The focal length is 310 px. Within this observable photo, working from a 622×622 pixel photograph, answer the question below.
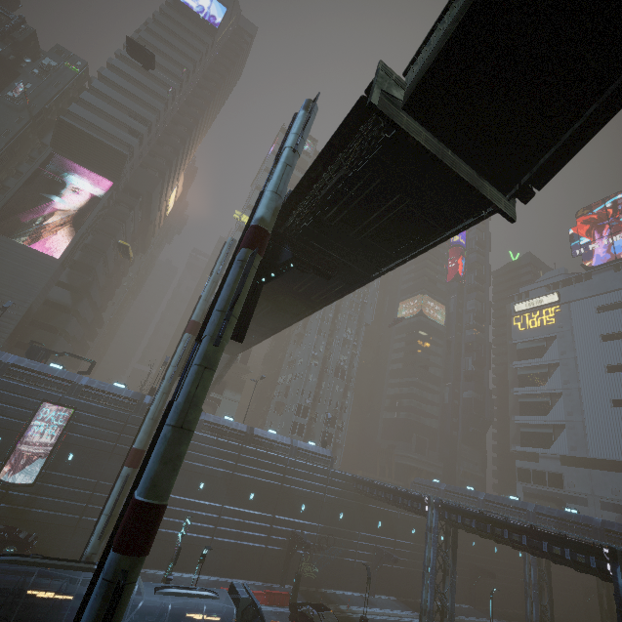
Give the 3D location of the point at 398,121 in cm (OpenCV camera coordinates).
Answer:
(217, -466, 768)

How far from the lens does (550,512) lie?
33695 mm

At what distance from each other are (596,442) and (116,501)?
6941 centimetres

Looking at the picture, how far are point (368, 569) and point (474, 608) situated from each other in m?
31.1

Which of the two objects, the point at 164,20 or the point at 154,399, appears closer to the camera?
the point at 154,399

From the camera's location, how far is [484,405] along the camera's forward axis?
70.7 metres

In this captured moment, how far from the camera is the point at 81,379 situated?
101 feet

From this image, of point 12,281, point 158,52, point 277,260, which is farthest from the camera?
point 158,52

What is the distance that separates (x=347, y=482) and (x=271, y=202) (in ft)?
127

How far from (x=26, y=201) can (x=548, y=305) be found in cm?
10377

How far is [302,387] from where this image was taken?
2191 inches

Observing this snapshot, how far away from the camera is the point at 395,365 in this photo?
7834 cm

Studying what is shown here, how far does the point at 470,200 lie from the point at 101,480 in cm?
3619

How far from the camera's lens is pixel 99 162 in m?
46.0

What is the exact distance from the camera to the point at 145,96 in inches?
1977

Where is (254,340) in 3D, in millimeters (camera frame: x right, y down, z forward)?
(-4912, 2563, 27283)

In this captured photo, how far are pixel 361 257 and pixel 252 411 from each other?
62204 mm

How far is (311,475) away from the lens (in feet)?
125

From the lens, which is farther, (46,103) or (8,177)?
(46,103)

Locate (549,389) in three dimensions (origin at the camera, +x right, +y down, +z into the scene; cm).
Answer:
(4723, 1547, 6188)

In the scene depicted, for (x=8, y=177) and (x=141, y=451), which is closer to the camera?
(x=141, y=451)

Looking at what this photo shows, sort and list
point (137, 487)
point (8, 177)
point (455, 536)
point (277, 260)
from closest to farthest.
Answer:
point (137, 487)
point (277, 260)
point (455, 536)
point (8, 177)

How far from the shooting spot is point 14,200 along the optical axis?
4300cm
